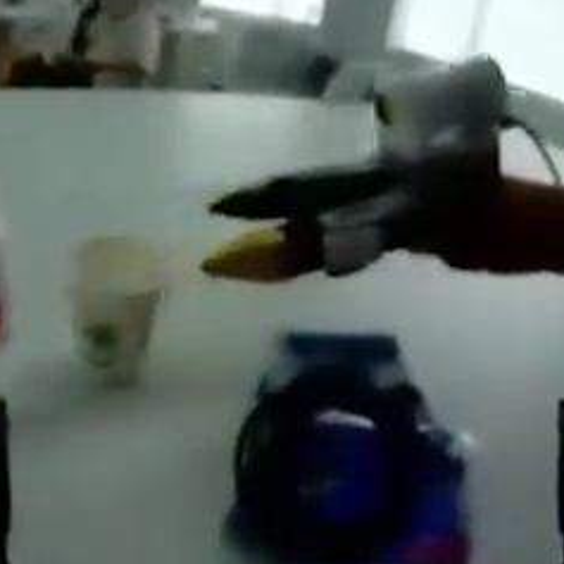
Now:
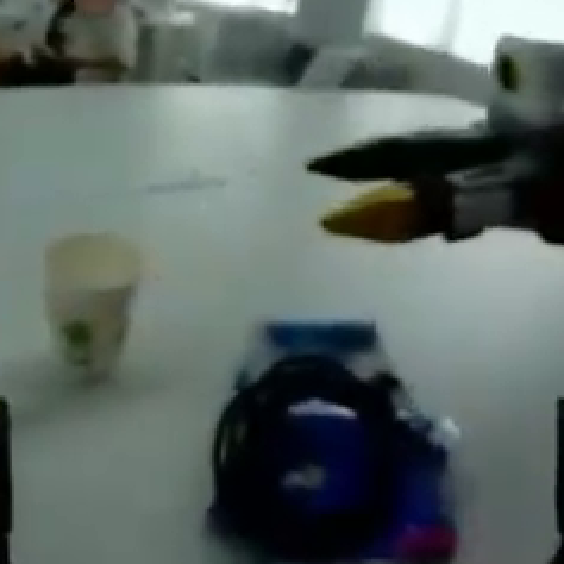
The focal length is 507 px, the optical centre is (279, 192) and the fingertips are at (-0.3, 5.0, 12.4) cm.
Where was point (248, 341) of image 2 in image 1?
[270, 349]
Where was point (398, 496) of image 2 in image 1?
[414, 505]
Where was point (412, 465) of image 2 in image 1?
[431, 477]
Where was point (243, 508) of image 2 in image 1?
[262, 513]
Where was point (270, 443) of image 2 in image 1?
[289, 451]
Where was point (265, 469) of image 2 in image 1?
[284, 475]
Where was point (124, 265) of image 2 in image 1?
[150, 270]
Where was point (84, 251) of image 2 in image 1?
[110, 254]
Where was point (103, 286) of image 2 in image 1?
[129, 290]
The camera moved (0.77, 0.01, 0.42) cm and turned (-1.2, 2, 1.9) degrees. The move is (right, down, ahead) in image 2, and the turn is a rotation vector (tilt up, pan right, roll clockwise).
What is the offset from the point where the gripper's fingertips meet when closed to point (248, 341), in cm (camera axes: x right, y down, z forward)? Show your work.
Match in image 1: (270, 349)
Lens distortion: too large to triangulate
Depth: about 35.2 cm
Right of the camera: about -2.2 cm
Down from the camera: about 10.7 cm
Offset = (right, down, depth) - fingertips = (-2.2, 10.7, 35.2) - (-0.3, 5.0, 12.4) = (-1.9, 5.7, 22.8) cm
Would the fingertips close on that exact spot? no
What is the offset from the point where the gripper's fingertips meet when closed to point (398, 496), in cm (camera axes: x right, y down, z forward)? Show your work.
Match in image 1: (414, 505)
Lens distortion: too large to triangulate
Depth: about 23.5 cm
Right of the camera: about 6.5 cm
Down from the camera: about 16.6 cm
Offset = (right, down, depth) - fingertips = (6.5, 16.6, 23.5) - (-0.3, 5.0, 12.4) = (6.8, 11.6, 11.1) cm
Would the fingertips close on that exact spot? no
